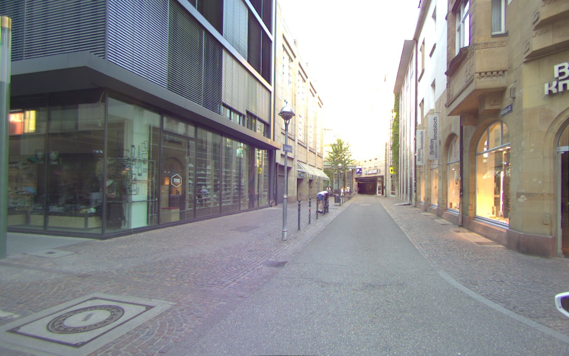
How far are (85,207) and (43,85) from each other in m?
3.34

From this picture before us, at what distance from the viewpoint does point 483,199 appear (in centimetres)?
1018

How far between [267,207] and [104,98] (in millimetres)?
11086

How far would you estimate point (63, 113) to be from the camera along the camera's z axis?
31.9 feet

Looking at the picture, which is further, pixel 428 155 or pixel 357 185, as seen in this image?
pixel 357 185

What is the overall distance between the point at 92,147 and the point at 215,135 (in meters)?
6.49

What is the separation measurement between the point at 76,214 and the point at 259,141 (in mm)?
10525

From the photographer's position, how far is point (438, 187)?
14.3 metres

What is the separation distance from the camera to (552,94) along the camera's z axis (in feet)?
20.2

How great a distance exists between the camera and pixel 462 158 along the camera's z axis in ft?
35.0

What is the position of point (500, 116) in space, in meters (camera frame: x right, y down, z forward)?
(5.57, -1.59, 7.62)

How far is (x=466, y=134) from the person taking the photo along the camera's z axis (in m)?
10.2

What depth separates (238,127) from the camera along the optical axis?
45.3ft

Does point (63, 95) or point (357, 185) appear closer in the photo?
point (63, 95)

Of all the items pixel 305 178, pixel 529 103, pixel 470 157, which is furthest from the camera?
pixel 305 178

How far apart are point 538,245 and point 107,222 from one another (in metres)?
12.3

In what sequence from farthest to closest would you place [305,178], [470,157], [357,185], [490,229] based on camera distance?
[357,185], [305,178], [470,157], [490,229]

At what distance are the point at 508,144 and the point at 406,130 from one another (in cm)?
1956

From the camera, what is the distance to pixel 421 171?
21.5m

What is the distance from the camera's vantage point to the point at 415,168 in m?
21.8

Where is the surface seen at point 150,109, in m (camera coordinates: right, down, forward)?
(-4.56, -2.27, 9.79)

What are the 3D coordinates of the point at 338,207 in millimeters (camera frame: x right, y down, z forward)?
(3622, 1850, 20529)

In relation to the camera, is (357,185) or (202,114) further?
(357,185)
